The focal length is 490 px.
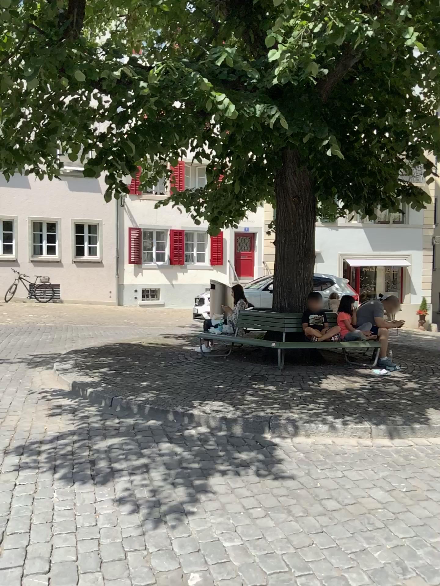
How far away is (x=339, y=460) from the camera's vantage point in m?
3.60

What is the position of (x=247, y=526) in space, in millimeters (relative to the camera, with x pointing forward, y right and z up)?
(2711, 147, -1305)

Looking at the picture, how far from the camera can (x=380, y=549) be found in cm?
253

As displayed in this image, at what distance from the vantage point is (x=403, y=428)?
4.15 metres

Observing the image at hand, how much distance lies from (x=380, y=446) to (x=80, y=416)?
264cm

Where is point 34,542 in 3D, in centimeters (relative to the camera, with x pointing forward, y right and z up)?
(252, -96, -130)

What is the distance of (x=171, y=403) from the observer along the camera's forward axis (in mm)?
4918

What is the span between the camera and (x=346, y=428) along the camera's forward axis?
13.9ft

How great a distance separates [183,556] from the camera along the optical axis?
2.43 meters

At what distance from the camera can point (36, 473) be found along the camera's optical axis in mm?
3336

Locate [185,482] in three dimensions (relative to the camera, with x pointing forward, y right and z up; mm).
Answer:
(3211, -232, -1260)

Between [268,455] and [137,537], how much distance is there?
54.0 inches

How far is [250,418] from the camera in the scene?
14.7 feet

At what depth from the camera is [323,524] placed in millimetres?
2744
